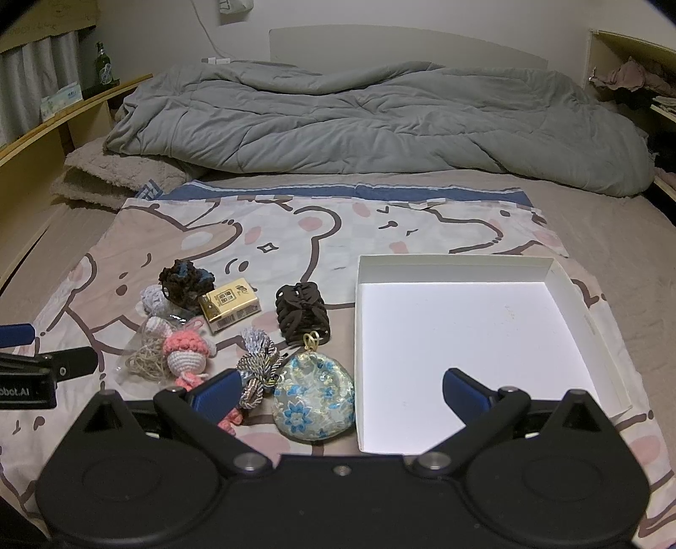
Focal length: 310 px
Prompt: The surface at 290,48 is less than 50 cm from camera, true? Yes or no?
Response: No

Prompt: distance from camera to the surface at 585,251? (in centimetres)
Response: 51.7

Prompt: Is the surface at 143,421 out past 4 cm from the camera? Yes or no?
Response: Yes

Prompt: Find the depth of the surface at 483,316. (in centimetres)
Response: 39.7

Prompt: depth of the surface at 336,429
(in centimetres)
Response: 28.4

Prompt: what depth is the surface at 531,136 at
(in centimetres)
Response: 72.1

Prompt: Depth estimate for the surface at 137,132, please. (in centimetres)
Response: 59.9

